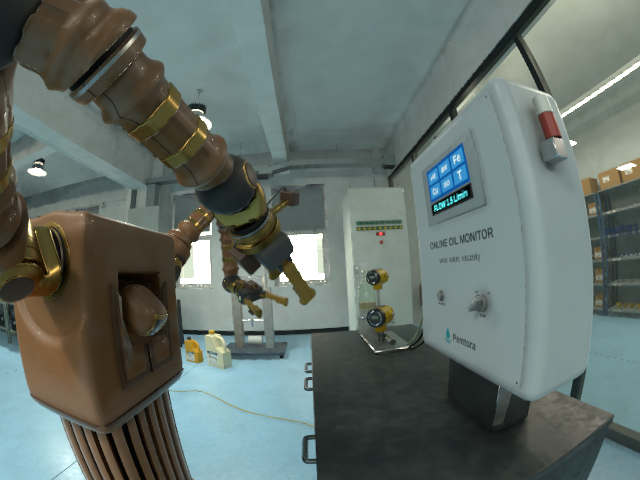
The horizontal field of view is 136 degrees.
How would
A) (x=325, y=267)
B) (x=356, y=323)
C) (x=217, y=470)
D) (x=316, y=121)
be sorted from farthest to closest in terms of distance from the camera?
(x=325, y=267) → (x=316, y=121) → (x=356, y=323) → (x=217, y=470)

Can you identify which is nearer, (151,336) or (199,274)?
(151,336)

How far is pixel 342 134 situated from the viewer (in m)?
4.536

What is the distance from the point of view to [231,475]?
1053 mm

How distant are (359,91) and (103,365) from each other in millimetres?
3813

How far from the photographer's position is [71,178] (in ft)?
14.834

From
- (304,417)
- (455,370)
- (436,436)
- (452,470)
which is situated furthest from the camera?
(304,417)

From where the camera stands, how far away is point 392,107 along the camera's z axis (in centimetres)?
366.1

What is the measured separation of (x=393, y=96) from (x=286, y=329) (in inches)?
166.95

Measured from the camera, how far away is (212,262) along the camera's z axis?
479.9cm

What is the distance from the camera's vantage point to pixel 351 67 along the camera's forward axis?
9.091ft

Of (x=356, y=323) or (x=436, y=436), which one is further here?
(x=356, y=323)

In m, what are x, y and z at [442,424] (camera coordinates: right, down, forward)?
(0.253, 0.382, 0.429)

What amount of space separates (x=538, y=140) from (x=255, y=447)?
6.530 feet

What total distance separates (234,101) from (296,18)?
1.636m

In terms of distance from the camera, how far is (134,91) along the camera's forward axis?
0.135 metres

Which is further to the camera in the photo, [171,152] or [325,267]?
[325,267]

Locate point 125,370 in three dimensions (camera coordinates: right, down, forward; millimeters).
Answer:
(-321, 215, 329)

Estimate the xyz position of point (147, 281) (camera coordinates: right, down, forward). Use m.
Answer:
(-0.369, 0.089, 0.493)

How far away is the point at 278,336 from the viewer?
15.112 ft

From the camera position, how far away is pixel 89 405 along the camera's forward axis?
0.793ft

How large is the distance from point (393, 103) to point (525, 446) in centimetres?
411.4

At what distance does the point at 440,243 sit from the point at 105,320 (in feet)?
2.141
